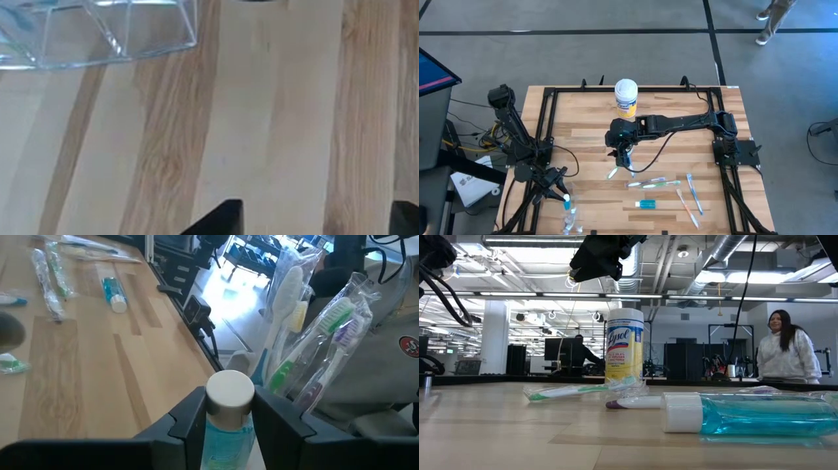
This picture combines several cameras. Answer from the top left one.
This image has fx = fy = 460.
How far apart are point (300,232) and point (380,47) in real space, point to point (m)? Reply in plain English.
About 0.151 meters, straight-line.
How far off is point (380,47) from whoever took this picture (m)? Reply in plain English.
Around 0.332 meters.
I want the one farther from the camera, point (300,232) or point (286,65). Reply in plain English.
Point (286,65) is further.
distance from point (300,99) to point (321,55) (m)? Reply in plain English.
It comes to 0.040 meters.
How long would a straight line from point (286,65) to point (234,142) be (m)? Reply in plain English.
Just about 0.071 meters.
Say the depth of point (300,99). Report lengths in m. Reply in plain English.
It's roughly 0.326 meters from the lens.
Please compare point (306,201) and point (321,55) and say which is nearer to the camera. Reply in plain English.
Point (306,201).
Please report the distance between the lens and point (234,142). Report lengths in m. Reply in plain English.
It's about 0.323 meters away.
